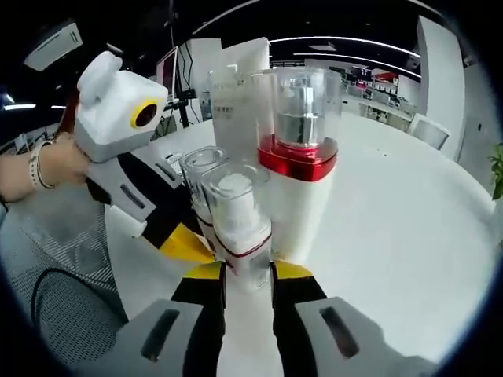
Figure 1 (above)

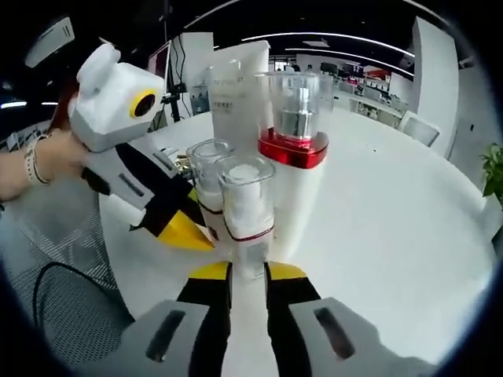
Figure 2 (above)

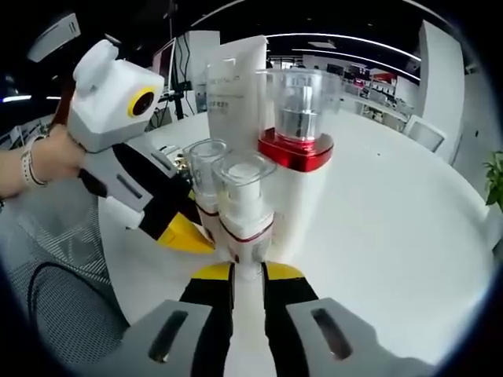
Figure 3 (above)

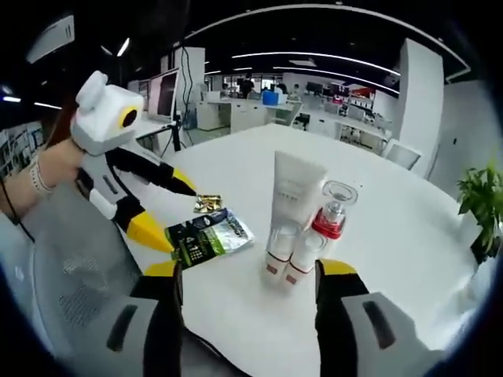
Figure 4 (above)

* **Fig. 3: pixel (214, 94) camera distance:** 97 millimetres
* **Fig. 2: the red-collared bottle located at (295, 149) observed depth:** 77 millimetres
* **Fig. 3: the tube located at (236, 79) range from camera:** 82 millimetres
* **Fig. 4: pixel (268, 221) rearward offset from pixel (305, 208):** 171 millimetres
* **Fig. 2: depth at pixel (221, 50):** 86 millimetres
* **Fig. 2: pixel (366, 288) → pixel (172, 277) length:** 207 millimetres
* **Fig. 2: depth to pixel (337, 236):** 176 millimetres
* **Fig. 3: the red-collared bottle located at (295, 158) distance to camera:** 74 millimetres
